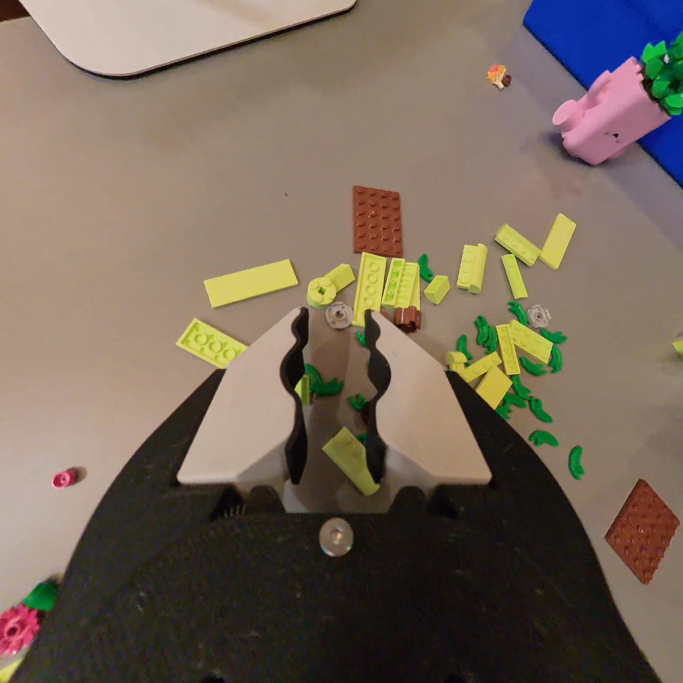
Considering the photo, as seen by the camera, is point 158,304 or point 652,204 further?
point 652,204

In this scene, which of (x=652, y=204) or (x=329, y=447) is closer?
(x=329, y=447)

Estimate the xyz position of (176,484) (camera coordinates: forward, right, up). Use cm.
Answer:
(6.2, -3.6, -3.1)

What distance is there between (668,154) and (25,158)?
48.2 centimetres

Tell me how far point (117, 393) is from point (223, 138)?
0.162 m

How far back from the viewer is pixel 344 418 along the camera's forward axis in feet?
0.510

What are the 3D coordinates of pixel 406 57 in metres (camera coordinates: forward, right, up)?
(0.233, 0.053, 0.231)

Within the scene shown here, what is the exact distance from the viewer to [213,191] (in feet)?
0.559

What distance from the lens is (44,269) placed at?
14.2 cm

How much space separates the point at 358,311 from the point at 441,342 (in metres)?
0.057

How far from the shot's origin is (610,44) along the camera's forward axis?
243 mm

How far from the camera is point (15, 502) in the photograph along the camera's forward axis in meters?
0.119

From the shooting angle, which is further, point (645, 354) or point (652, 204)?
point (652, 204)

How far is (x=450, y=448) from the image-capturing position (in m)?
0.070

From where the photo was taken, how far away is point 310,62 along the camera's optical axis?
21.0 centimetres

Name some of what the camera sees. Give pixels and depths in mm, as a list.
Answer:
- lime plates [369, 284]: 175 mm
- brown plate [377, 221]: 186 mm
- table [148, 185]: 163 mm
- grey round plate [338, 314]: 168 mm

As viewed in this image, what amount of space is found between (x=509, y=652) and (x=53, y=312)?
0.647 ft

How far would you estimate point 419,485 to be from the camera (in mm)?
66
